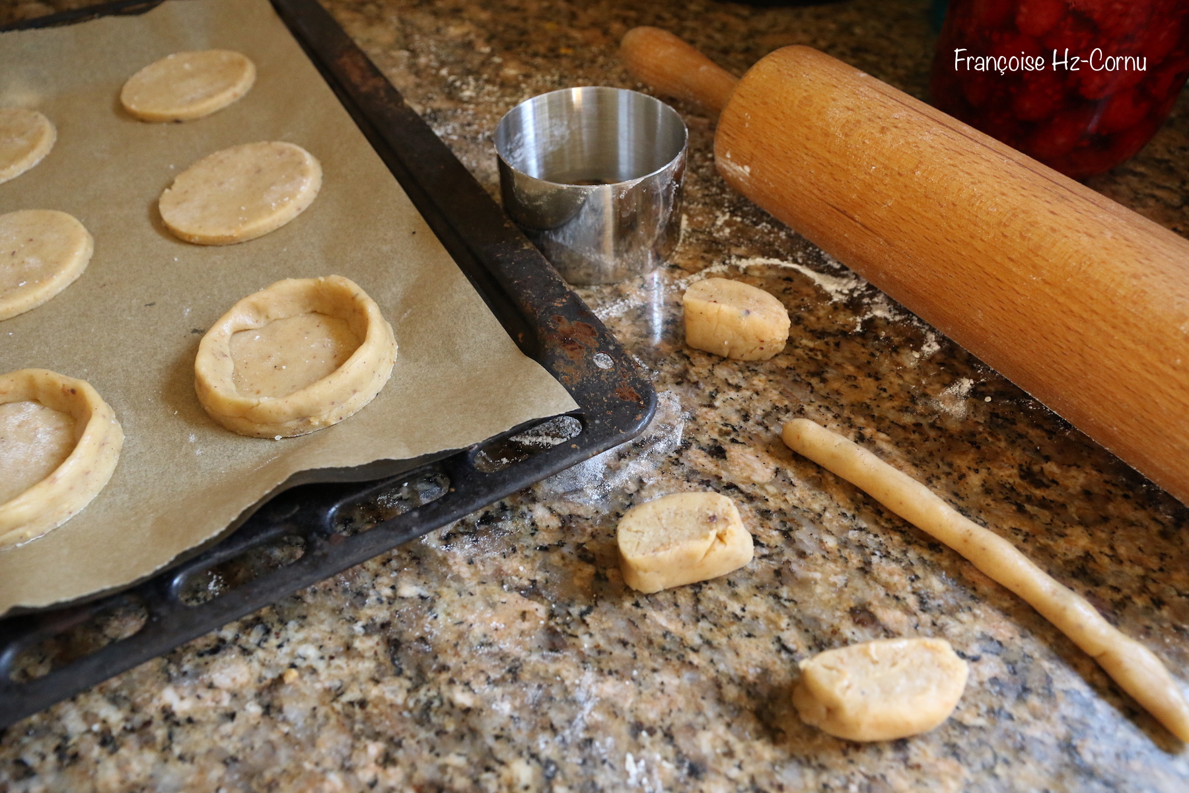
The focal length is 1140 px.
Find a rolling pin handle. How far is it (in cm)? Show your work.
Pixel: (677, 68)
Endpoints: (623, 38), (729, 98)
Size in the image = √((729 - 623)² + (98 - 38)²) = 122 px
Real size ≈ 5.3 cm
Depth = focal length × real size / size in the image = 1140 × 5.3 / 122 = 49.5 cm
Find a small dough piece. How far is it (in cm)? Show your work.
Pixel: (303, 345)
Endpoints: (199, 392), (392, 326)
Size in the image = √((392 - 199)² + (392 - 326)²) = 204 px
Real size ≈ 6.8 cm
Depth = focal length × real size / size in the image = 1140 × 6.8 / 204 = 38.0 cm
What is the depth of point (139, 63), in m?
0.528
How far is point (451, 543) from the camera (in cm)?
34.4
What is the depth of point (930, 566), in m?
0.335
